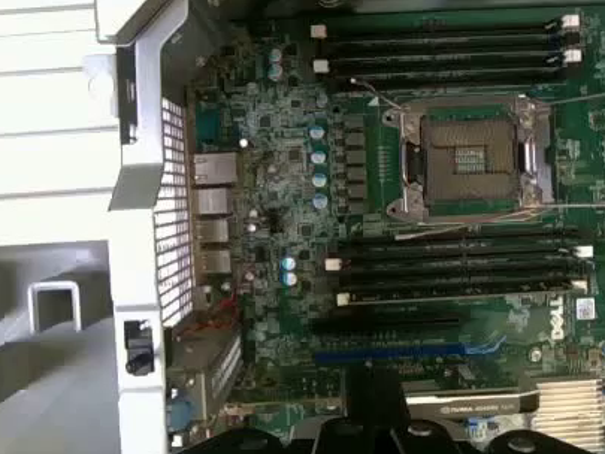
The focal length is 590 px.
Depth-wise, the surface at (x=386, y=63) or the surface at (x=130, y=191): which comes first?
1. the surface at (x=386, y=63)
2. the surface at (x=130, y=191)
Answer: 2
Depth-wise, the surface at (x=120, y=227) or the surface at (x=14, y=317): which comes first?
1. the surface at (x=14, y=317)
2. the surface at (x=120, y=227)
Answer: 2
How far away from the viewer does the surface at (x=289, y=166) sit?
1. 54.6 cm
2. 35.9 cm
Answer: 2
